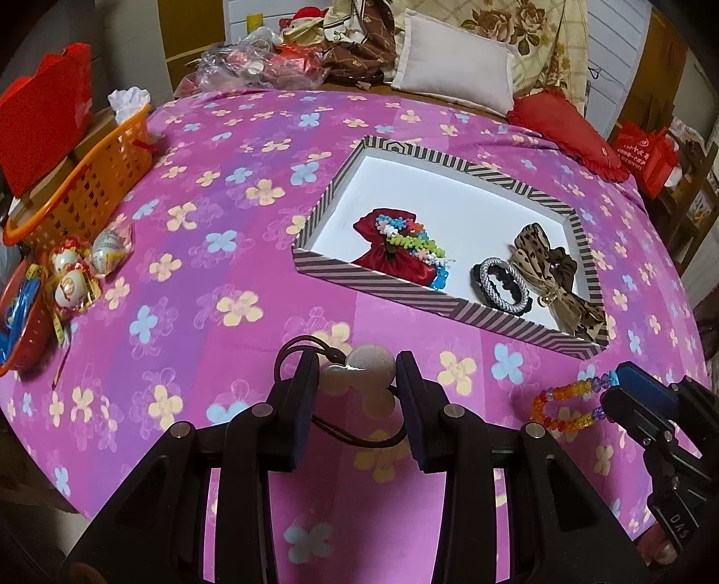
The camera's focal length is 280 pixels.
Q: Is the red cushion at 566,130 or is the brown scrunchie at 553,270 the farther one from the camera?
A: red cushion
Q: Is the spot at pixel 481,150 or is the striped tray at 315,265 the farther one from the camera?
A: spot at pixel 481,150
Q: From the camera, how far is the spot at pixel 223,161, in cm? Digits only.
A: 35.9
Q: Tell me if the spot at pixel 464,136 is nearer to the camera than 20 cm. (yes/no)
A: no
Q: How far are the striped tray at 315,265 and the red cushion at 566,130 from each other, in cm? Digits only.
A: 81.3
